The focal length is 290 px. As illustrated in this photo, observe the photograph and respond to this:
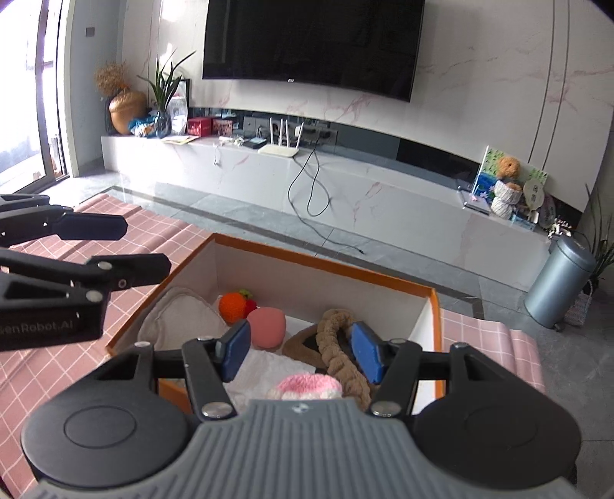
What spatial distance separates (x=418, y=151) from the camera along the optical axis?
1.356 meters

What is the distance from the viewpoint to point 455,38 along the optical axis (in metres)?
0.931

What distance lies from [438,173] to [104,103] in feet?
8.305

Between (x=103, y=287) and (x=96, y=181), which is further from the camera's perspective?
(x=96, y=181)

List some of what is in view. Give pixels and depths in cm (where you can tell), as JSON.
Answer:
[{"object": "white TV bench", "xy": [345, 184], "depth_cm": 133.3}, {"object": "pink checked tablecloth", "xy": [127, 307], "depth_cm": 39.0}, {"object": "orange crocheted fruit", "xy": [232, 305], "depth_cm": 37.9}, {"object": "grey bin", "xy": [558, 286]}, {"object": "pink egg-shaped sponge", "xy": [266, 323], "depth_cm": 37.2}, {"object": "brown plush headband", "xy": [335, 347], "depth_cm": 32.6}]

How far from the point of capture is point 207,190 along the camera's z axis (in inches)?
65.47

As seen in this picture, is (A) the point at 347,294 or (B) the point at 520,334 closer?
(A) the point at 347,294

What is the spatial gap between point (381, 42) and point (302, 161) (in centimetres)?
72.2

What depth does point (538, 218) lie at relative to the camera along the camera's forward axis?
1.109m

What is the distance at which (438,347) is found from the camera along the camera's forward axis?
10.24 inches

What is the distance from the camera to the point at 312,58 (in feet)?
3.886

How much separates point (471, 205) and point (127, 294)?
1.376m

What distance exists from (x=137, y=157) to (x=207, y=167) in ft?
2.272

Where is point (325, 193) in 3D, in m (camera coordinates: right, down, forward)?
(0.109, -0.325, 1.397)

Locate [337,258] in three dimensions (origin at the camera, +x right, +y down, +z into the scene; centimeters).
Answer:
(15.0, -0.2, 127.5)

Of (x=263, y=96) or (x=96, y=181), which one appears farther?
(x=96, y=181)

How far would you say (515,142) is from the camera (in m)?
1.072

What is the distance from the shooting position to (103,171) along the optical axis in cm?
194.5
